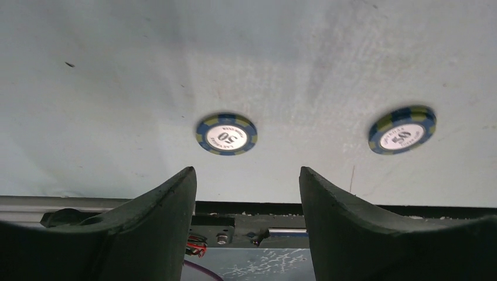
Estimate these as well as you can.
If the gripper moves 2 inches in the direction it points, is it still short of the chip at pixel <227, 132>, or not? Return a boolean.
False
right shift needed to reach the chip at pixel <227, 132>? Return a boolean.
False
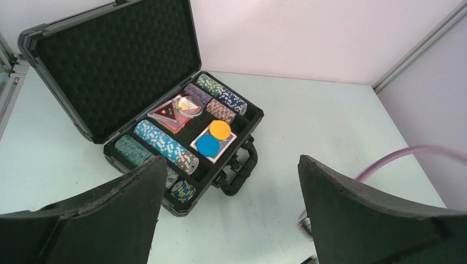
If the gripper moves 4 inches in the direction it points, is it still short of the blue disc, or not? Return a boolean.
True
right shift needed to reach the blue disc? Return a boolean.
False
